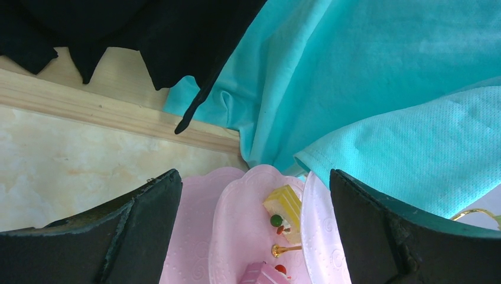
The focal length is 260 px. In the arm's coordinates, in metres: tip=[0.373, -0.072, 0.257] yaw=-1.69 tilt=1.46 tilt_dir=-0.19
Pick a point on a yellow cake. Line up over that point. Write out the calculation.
Yellow cake: pixel (282, 202)
Spot straight below the gripper: (147, 244)
Offset right in the picture ≈ 0.112 m
Offset up in the picture ≈ 0.038 m
Picture right, in the arm's axes = (cos(yaw), sin(yaw)) = (cos(-1.69), sin(-1.69)) = (-0.119, -0.993)
Picture up, in the arm's axes = (-sin(yaw), cos(yaw)) = (0.993, -0.119)
Move = offset right × picture right + offset up × picture up = 0.112 × (-0.119, -0.993) + 0.038 × (0.993, -0.119) = (0.024, -0.116) m
Goal = tip + move = (0.373, -0.072) + (0.024, -0.116) = (0.397, -0.188) m
Distance to move = √(0.024² + (-0.116)²) = 0.118 m
Lined up already (within 0.02 m)? 0.118 ≥ 0.02, so no
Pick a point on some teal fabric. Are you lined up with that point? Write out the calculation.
Teal fabric: pixel (341, 61)
Spot straight below the gripper: (147, 244)
Offset right in the picture ≈ 0.116 m
Offset up in the picture ≈ 0.170 m
Picture right, in the arm's axes = (cos(yaw), sin(yaw)) = (cos(-1.69), sin(-1.69)) = (-0.119, -0.993)
Picture up, in the arm's axes = (-sin(yaw), cos(yaw)) = (0.993, -0.119)
Move = offset right × picture right + offset up × picture up = 0.116 × (-0.119, -0.993) + 0.170 × (0.993, -0.119) = (0.155, -0.135) m
Goal = tip + move = (0.373, -0.072) + (0.155, -0.135) = (0.528, -0.207) m
Distance to move = √(0.155² + (-0.135)²) = 0.206 m
Lined up (within 0.02 m)? 0.206 ≥ 0.02, so no
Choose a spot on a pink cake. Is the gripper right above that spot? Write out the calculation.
Pink cake: pixel (262, 271)
Spot straight below the gripper: (147, 244)
Offset right in the picture ≈ 0.083 m
Offset up in the picture ≈ -0.037 m
Picture right, in the arm's axes = (cos(yaw), sin(yaw)) = (cos(-1.69), sin(-1.69)) = (-0.119, -0.993)
Picture up, in the arm's axes = (-sin(yaw), cos(yaw)) = (0.993, -0.119)
Move = offset right × picture right + offset up × picture up = 0.083 × (-0.119, -0.993) + (-0.037) × (0.993, -0.119) = (-0.047, -0.078) m
Goal = tip + move = (0.373, -0.072) + (-0.047, -0.078) = (0.326, -0.150) m
Distance to move = √((-0.047)² + (-0.078)²) = 0.091 m
Lined up (within 0.02 m)? 0.091 ≥ 0.02, so no
